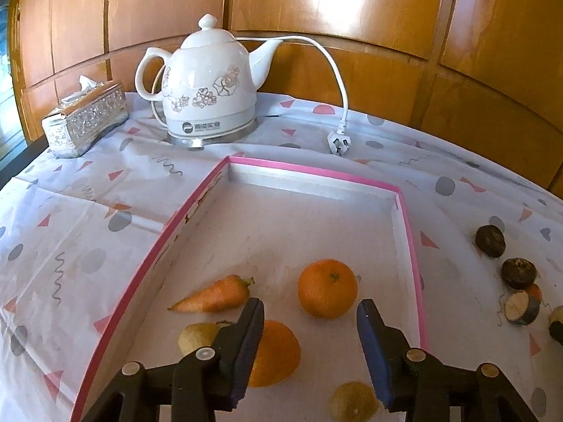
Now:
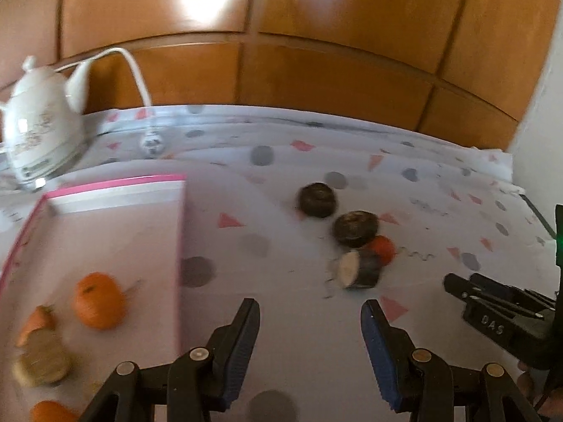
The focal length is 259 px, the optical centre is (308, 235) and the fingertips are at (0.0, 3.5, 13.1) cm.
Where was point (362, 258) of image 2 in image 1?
[529, 300]
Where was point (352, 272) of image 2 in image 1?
[519, 309]
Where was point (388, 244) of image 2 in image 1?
[538, 292]
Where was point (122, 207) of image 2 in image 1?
[320, 197]
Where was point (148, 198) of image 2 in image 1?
[352, 198]
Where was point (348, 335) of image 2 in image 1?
[509, 359]
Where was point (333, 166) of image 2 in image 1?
[496, 211]
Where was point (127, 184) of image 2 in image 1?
[331, 176]
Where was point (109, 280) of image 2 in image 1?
[350, 272]
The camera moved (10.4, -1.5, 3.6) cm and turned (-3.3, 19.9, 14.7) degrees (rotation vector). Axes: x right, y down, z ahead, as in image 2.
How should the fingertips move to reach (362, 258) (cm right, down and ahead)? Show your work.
Same point in image 1: (529, 300)
Lens distortion: too large to triangulate
Depth ≈ 20.0 cm
Right of the camera = (x − centre x) × depth ÷ focal length = (362 − 308) × 20.0 ÷ 259 = 4.2 cm
Down from the camera = (y − centre y) × depth ÷ focal length = (258 − 235) × 20.0 ÷ 259 = 1.8 cm
Offset = (right, down, depth) − fingertips = (4.2, 1.8, 20.0) − (0.0, 3.5, 13.1) = (4.2, -1.7, 6.9) cm
Is that point where the fingertips would close? no
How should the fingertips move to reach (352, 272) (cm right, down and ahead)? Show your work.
Same point in image 1: (519, 309)
Lens distortion: too large to triangulate
Depth ≈ 20.1 cm
Right of the camera = (x − centre x) × depth ÷ focal length = (352 − 308) × 20.1 ÷ 259 = 3.4 cm
Down from the camera = (y − centre y) × depth ÷ focal length = (272 − 235) × 20.1 ÷ 259 = 2.9 cm
Offset = (right, down, depth) − fingertips = (3.4, 2.9, 20.1) − (0.0, 3.5, 13.1) = (3.4, -0.6, 7.0) cm
Is that point where the fingertips would close? no
